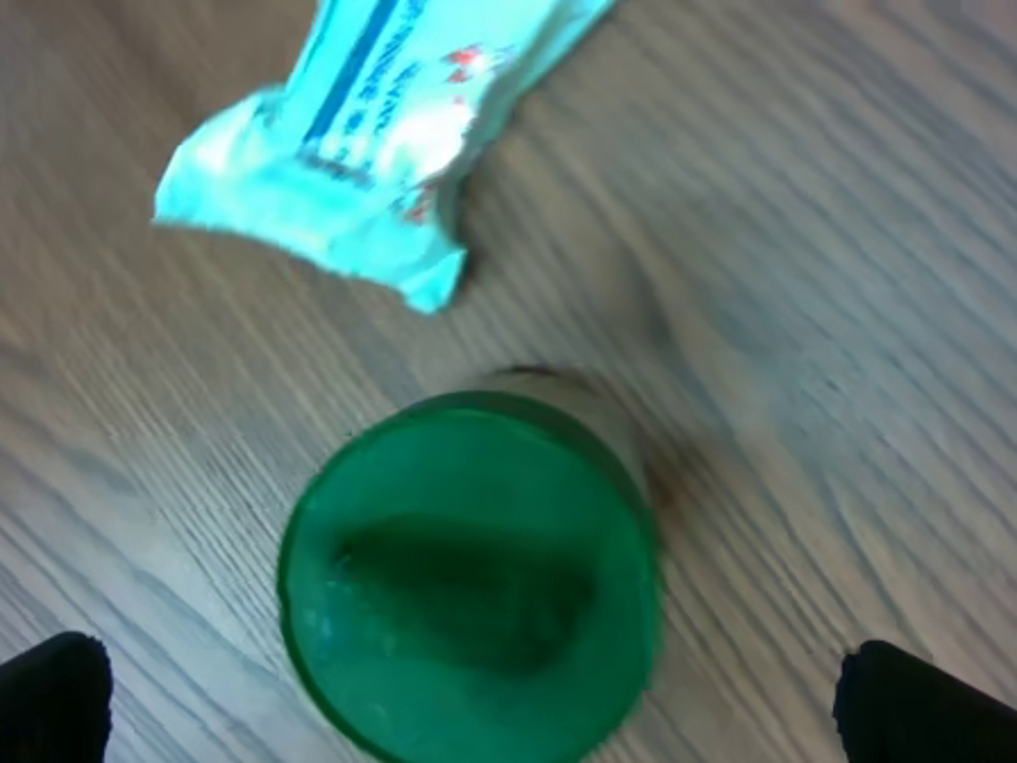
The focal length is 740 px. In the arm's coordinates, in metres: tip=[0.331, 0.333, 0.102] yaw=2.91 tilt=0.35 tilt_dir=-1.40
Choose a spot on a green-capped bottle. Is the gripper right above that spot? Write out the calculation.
Green-capped bottle: at (468, 589)
Going straight down, the gripper lands at: (511, 606)
Gap right in the picture ≈ -0.007 m
Gap up in the picture ≈ 0.003 m
Picture right, in the arm's axes = (cos(yaw), sin(yaw)) = (cos(2.91), sin(2.91)) = (-0.973, 0.230)
Picture up, in the arm's axes = (-sin(yaw), cos(yaw)) = (-0.230, -0.973)
Move = gap right × picture right + gap up × picture up = -0.007 × (-0.973, 0.230) + 0.003 × (-0.230, -0.973) = (0.006, -0.005) m
New position = tip + move = (0.331, 0.333) + (0.006, -0.005) = (0.337, 0.328) m
Length of the move = √(0.006² + (-0.005)²) = 0.008 m
Lined up (within 0.02 m)? 0.008 < 0.02, so yes
